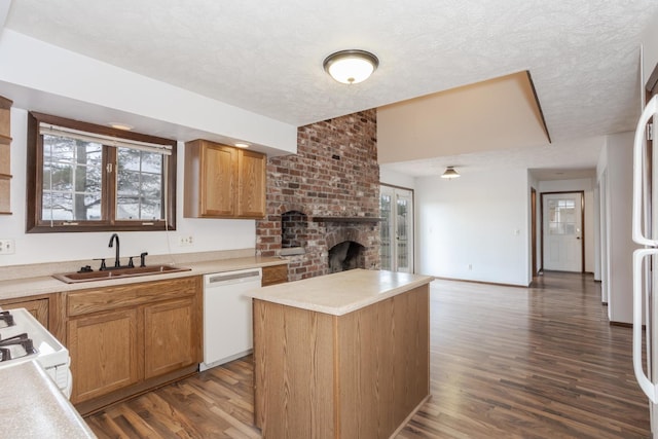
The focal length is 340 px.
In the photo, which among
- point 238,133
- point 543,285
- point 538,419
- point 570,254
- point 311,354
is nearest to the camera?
point 311,354

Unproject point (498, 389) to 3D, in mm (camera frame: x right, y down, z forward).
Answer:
(1312, 1316, 2607)

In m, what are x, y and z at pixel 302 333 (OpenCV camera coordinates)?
(-0.14, 0.61, 1.79)

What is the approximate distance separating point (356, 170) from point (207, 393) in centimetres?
370

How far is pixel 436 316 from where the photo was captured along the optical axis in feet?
15.1

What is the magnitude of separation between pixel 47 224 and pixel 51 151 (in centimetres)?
54

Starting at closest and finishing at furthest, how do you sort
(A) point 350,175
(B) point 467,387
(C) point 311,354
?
(C) point 311,354 < (B) point 467,387 < (A) point 350,175

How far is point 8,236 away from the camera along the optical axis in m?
2.32

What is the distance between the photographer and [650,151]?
6.66 ft

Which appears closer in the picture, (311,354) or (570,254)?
(311,354)

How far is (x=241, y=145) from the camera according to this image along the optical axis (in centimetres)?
340

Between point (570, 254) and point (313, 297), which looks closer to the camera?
point (313, 297)

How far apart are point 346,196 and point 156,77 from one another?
3.07 metres

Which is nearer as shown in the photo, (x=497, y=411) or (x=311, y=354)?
(x=311, y=354)

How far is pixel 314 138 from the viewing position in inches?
174

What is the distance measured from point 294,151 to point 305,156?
0.57 meters

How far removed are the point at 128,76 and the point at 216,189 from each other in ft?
3.84

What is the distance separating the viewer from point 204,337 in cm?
287

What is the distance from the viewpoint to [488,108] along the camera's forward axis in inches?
184

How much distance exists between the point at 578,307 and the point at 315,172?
14.4 feet

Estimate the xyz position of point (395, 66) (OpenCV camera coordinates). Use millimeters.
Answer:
(448, -1036, 2273)

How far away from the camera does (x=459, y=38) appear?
1928mm

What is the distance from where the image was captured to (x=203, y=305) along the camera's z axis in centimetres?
287
